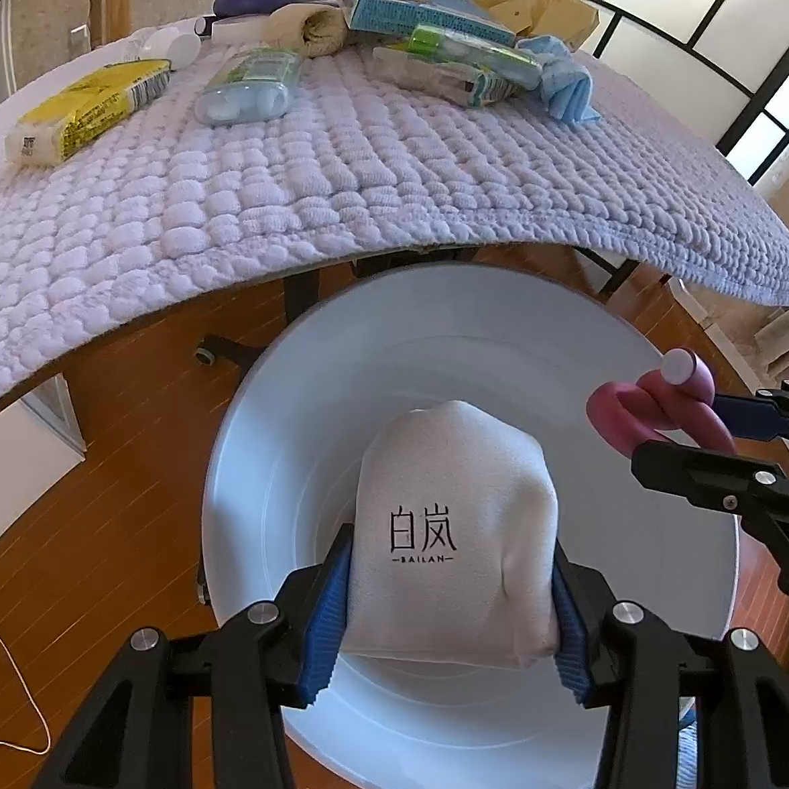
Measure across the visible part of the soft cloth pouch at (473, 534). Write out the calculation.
True size ≈ 4.9 cm
Endpoints: (355, 526), (555, 540)
Apparent size = √((555 - 355)² + (540 - 526)²) = 200 px
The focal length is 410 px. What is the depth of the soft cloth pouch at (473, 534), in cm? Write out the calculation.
Distance = focal length × true size / apparent size = 410 × 4.9 / 200 = 10.0 cm
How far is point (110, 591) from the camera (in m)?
0.599
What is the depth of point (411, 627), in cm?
8.7
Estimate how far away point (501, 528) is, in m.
0.093
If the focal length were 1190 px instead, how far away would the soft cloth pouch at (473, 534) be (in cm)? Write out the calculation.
Distance = focal length × true size / apparent size = 1190 × 4.9 / 200 = 29.2 cm
